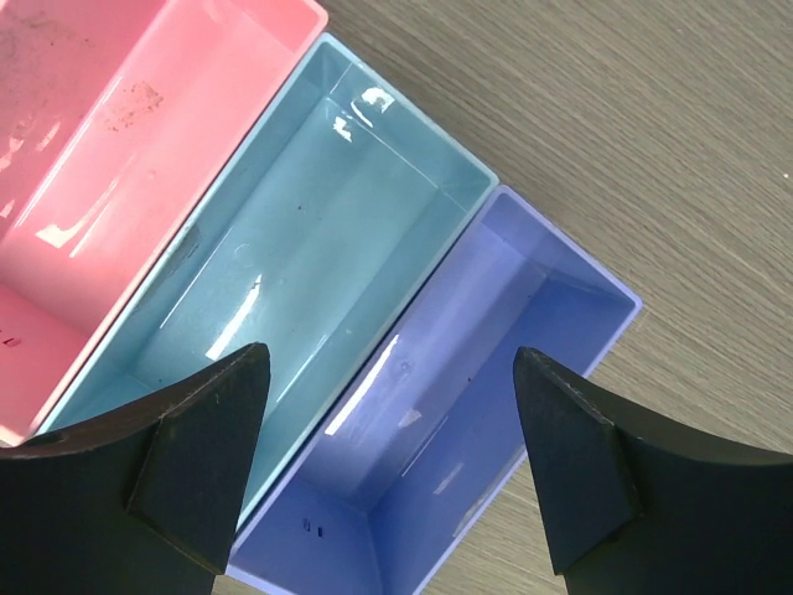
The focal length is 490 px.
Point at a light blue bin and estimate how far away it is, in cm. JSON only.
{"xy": [345, 195], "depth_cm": 22.4}
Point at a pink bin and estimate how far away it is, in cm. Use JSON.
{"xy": [130, 99], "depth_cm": 20.4}
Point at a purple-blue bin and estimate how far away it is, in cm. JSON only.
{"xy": [414, 451], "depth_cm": 25.3}
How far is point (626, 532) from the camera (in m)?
0.08
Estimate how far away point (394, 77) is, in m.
0.22
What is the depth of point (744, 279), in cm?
26.8
